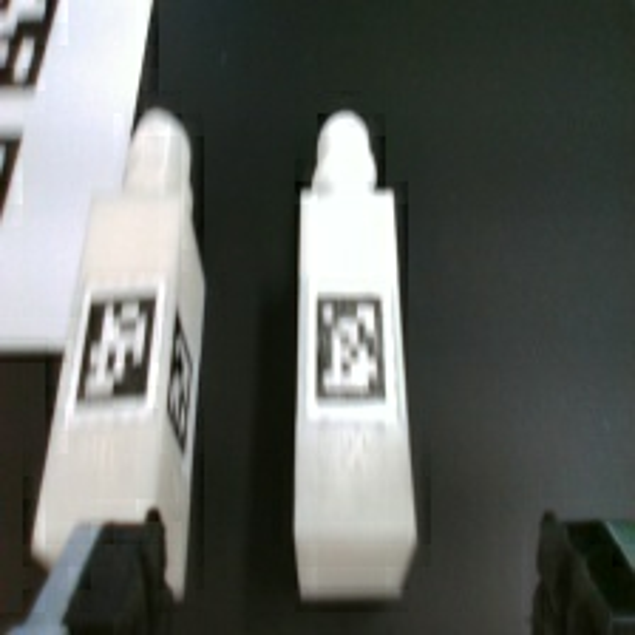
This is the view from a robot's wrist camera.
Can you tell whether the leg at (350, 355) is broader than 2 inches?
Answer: Nope
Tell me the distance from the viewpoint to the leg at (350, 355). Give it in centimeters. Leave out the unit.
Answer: 12.4
